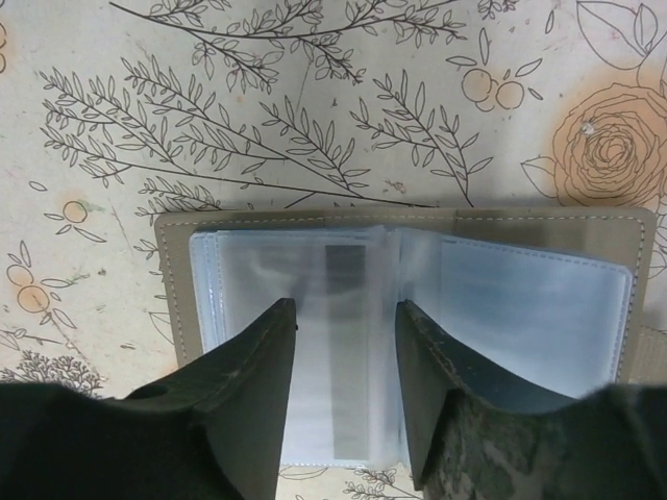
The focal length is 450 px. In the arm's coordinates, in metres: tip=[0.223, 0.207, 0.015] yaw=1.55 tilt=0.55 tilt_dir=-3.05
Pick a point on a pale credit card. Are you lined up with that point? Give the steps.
Pale credit card: at (343, 273)
Going straight down, the gripper lands at: (346, 303)
Gap right in the picture: about 0.000 m
Gap up in the picture: about 0.011 m
Picture right, in the arm's axes = (cos(yaw), sin(yaw)) = (cos(1.55), sin(1.55)) = (0.021, 1.000)
Picture up, in the arm's axes = (-sin(yaw), cos(yaw)) = (-1.000, 0.021)
Move = gap right * picture right + gap up * picture up = 0.000 * (0.021, 1.000) + 0.011 * (-1.000, 0.021) = (-0.011, 0.000) m
Target = tip + move = (0.223, 0.207) + (-0.011, 0.000) = (0.212, 0.207) m
Distance to move = sqrt((-0.011)^2 + 0.000^2) = 0.011 m
Lined up (within 0.02 m)? 0.011 < 0.02, so yes
